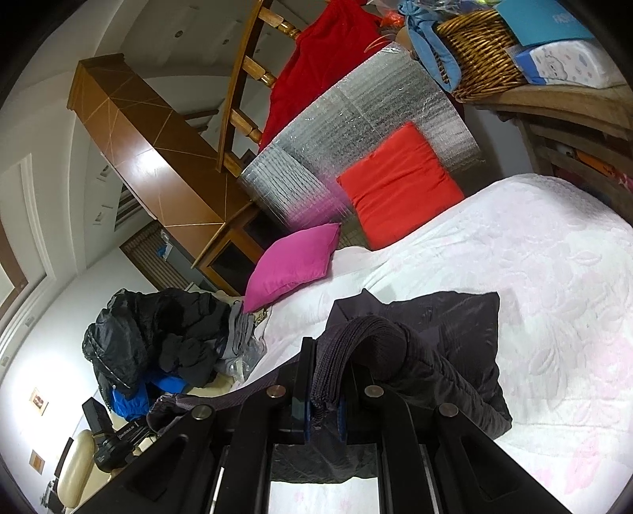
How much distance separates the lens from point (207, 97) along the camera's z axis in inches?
94.19

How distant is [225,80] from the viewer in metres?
2.363

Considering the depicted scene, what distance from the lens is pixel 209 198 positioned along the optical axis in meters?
0.993

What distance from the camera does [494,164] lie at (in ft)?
2.344

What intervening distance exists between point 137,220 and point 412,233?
470.5 cm

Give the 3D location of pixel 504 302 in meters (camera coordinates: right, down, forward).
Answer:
(0.304, 0.039, 0.318)

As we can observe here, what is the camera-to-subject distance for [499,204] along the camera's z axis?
0.482 m

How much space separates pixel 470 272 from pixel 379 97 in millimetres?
703

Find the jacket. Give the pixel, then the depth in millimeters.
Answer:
(451, 336), 328 millimeters

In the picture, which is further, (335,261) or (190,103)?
(190,103)

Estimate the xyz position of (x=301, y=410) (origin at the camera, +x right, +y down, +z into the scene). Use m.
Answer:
(-0.007, 0.044, 0.073)

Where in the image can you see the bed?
[534, 268]

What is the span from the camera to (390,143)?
77.9 centimetres

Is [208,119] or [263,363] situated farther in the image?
[208,119]

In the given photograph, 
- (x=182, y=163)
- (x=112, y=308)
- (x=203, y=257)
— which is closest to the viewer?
(x=112, y=308)

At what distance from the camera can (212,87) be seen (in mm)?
2276

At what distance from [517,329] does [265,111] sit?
3757mm

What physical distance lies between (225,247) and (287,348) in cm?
60.8

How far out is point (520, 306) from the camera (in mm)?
288
